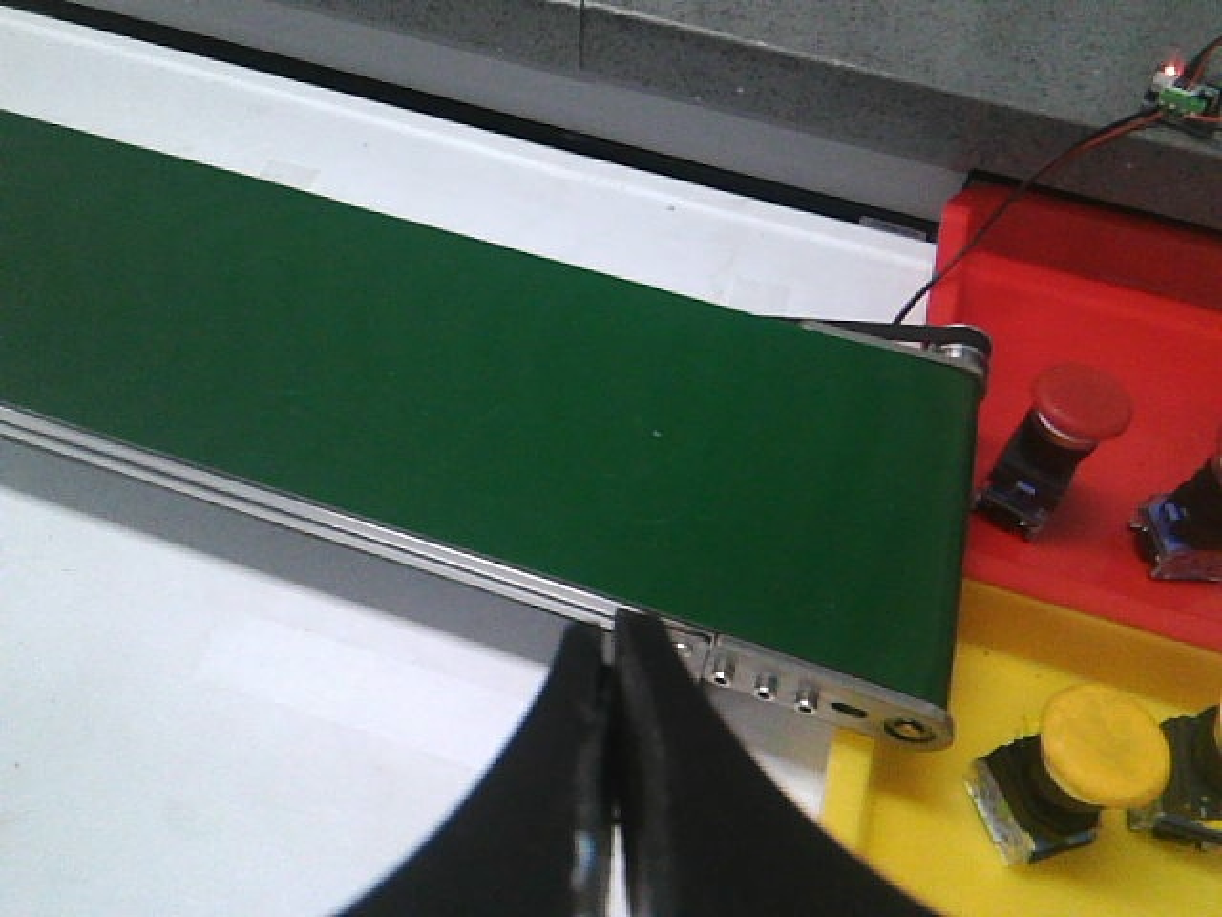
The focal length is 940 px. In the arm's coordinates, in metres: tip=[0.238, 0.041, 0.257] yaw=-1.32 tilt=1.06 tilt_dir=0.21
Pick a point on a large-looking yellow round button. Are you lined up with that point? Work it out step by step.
Large-looking yellow round button: pixel (1104, 749)
Spot straight below the gripper: below the picture
Error right in the picture ≈ 0.155 m
Error up in the picture ≈ 0.060 m
Picture right, in the arm's axes = (cos(yaw), sin(yaw)) = (cos(-1.32), sin(-1.32)) = (0.248, -0.969)
Picture up, in the arm's axes = (-sin(yaw), cos(yaw)) = (0.969, 0.248)
Move = error right × picture right + error up × picture up = 0.155 × (0.248, -0.969) + 0.060 × (0.969, 0.248) = (0.097, -0.135) m
New position = tip + move = (0.238, 0.041) + (0.097, -0.135) = (0.335, -0.094) m
Length of the move = √(0.097² + (-0.135)²) = 0.166 m
Lined up (within 0.02 m)? 0.166 ≥ 0.02, so no
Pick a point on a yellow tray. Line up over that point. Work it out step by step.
Yellow tray: pixel (902, 810)
Spot straight below the gripper: below the picture
Error right in the picture ≈ 0.118 m
Error up in the picture ≈ 0.068 m
Picture right, in the arm's axes = (cos(yaw), sin(yaw)) = (cos(-1.32), sin(-1.32)) = (0.248, -0.969)
Picture up, in the arm's axes = (-sin(yaw), cos(yaw)) = (0.969, 0.248)
Move = error right × picture right + error up × picture up = 0.118 × (0.248, -0.969) + 0.068 × (0.969, 0.248) = (0.095, -0.097) m
New position = tip + move = (0.238, 0.041) + (0.095, -0.097) = (0.333, -0.056) m
Length of the move = √(0.095² + (-0.097)²) = 0.136 m
Lined up before moving (within 0.02 m)? 0.136 ≥ 0.02, so no
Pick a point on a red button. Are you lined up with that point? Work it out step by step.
Red button: pixel (1079, 400)
Spot straight below the gripper: below the picture
Error right in the picture ≈ 0.191 m
Error up in the picture ≈ 0.197 m
Picture right, in the arm's axes = (cos(yaw), sin(yaw)) = (cos(-1.32), sin(-1.32)) = (0.248, -0.969)
Picture up, in the arm's axes = (-sin(yaw), cos(yaw)) = (0.969, 0.248)
Move = error right × picture right + error up × picture up = 0.191 × (0.248, -0.969) + 0.197 × (0.969, 0.248) = (0.238, -0.136) m
New position = tip + move = (0.238, 0.041) + (0.238, -0.136) = (0.476, -0.095) m
Length of the move = √(0.238² + (-0.136)²) = 0.274 m
Lined up (within 0.02 m)? 0.274 ≥ 0.02, so no
